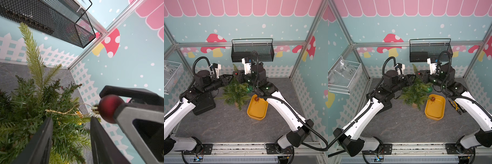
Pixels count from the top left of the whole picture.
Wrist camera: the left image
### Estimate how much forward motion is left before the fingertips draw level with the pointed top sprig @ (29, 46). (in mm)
101 mm more.

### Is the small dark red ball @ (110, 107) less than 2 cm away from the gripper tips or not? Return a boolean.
False

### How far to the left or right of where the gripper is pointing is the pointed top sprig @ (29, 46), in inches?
Around 2.7 in left.

